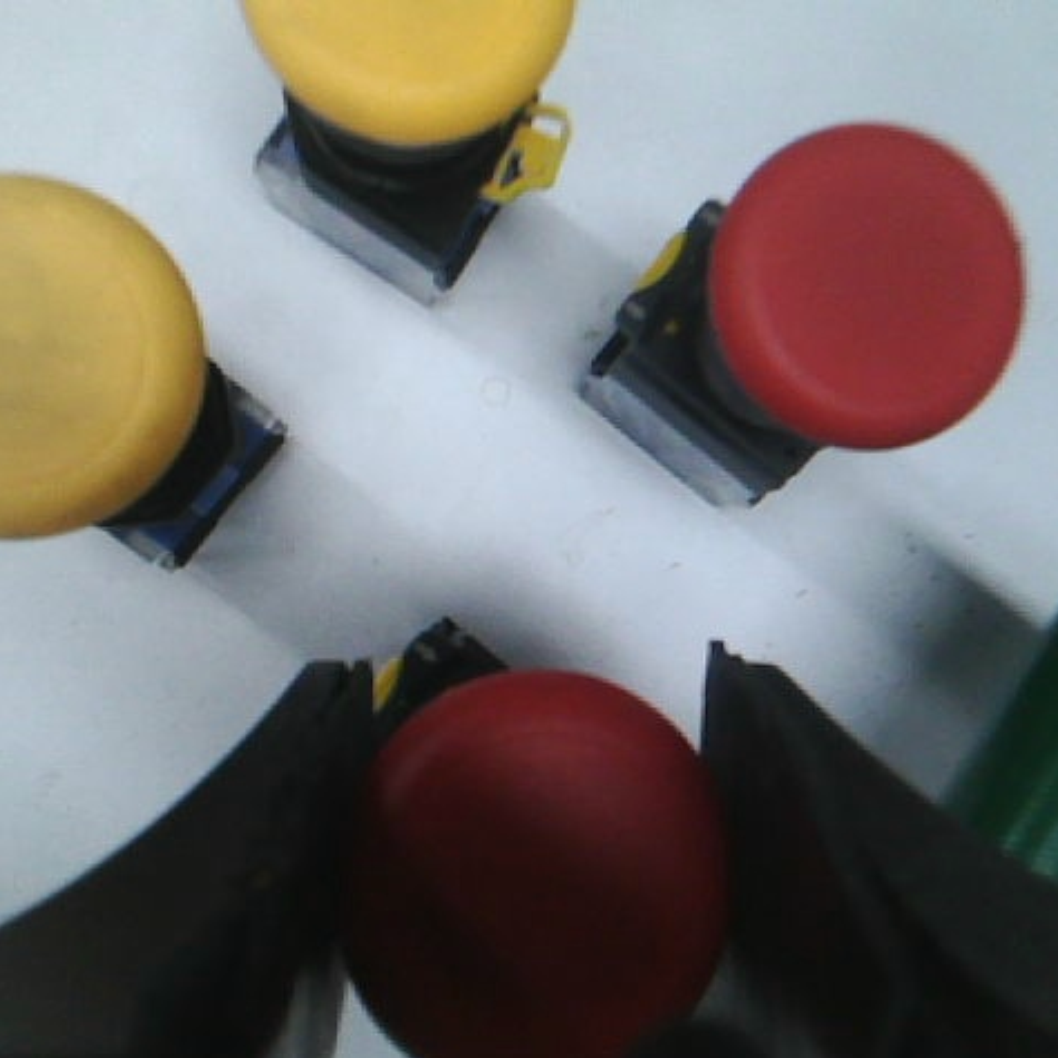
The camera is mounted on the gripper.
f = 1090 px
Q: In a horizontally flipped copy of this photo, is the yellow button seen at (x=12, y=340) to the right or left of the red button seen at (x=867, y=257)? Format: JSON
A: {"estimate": "right"}
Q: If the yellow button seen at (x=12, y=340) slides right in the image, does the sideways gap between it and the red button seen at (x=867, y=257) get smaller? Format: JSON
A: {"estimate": "yes"}
